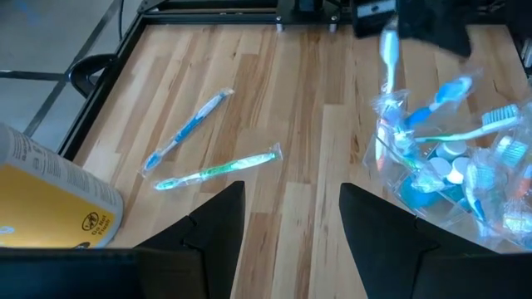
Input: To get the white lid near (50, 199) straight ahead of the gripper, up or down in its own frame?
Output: down
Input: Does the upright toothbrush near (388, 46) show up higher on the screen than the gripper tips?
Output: yes
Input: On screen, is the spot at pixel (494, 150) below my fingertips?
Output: no
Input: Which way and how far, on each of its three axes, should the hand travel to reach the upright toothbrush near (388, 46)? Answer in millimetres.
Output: right by 103, then up by 63, then forward by 175
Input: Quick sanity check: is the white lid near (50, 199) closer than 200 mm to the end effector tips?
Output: no
